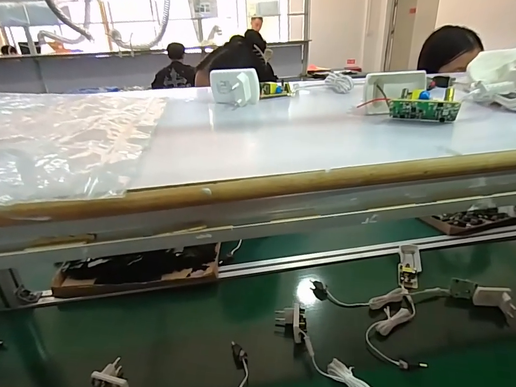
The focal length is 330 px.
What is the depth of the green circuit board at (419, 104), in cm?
28.9
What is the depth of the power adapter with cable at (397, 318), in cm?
62.5
